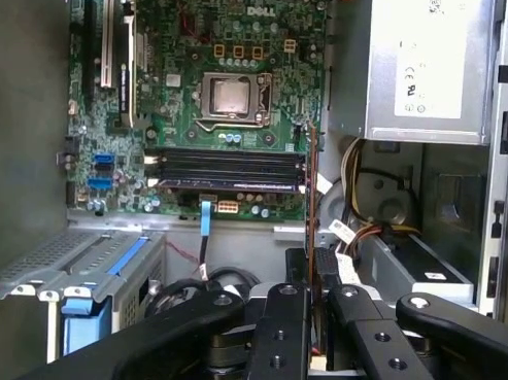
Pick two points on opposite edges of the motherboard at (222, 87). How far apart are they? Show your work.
Real size ≈ 24.2 cm
Opposite edges: (70, 79), (321, 93)
Apparent size = sqrt((321 - 70)^2 + (93 - 79)^2) = 251 px
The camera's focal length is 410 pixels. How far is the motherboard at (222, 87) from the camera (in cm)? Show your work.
Distance = focal length * real size / apparent size = 410 * 24.2 / 251 = 39.5 cm
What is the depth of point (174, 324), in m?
0.10
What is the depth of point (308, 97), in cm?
39.7
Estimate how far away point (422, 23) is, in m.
0.25
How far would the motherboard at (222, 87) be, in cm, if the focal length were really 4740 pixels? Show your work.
Distance = focal length * real size / apparent size = 4740 * 24.2 / 251 = 457.0 cm
